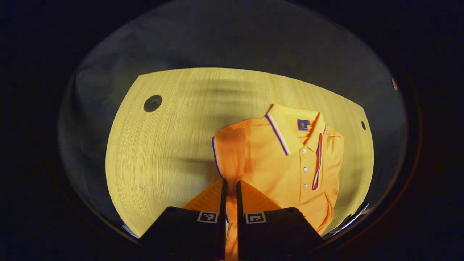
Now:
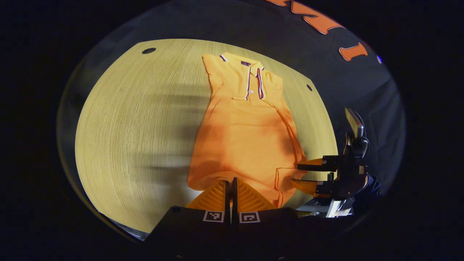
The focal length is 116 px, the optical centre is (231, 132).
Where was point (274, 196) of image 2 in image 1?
hidden
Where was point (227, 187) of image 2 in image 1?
on the gripper
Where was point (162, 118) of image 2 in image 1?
hidden
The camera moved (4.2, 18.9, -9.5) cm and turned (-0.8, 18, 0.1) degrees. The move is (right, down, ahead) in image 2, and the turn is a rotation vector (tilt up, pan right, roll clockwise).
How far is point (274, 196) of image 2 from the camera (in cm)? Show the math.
In image 1: hidden, so can't triangulate
Depth by eye ~ 23.2 cm
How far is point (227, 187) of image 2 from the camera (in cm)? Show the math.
In image 1: it moves with the camera, so can't triangulate
Depth by eye ~ 12.1 cm
